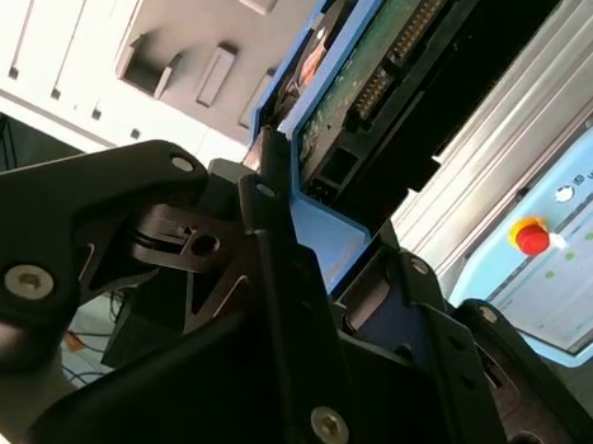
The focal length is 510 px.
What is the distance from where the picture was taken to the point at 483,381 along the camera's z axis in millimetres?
95

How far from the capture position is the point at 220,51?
421mm

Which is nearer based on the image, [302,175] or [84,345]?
[302,175]

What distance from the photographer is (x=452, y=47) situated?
0.399 ft

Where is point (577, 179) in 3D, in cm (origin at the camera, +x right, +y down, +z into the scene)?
(25.6, -3.9, 46.5)

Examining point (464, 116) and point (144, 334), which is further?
point (144, 334)

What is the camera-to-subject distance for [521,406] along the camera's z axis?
0.352 feet

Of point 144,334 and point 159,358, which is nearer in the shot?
point 159,358

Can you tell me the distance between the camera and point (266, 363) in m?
0.076

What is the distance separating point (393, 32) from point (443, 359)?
3.16 inches

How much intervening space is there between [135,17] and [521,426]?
1.406ft

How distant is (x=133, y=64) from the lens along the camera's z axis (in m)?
0.426

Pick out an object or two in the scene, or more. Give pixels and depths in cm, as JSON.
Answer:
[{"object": "disk", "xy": [395, 60], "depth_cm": 12.5}]

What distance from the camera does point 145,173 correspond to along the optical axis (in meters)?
0.103

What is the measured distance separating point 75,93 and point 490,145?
39.7 cm

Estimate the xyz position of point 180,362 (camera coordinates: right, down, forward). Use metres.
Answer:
(-0.017, 0.021, 0.073)

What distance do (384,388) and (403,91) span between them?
0.243 ft

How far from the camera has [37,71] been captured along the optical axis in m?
0.447
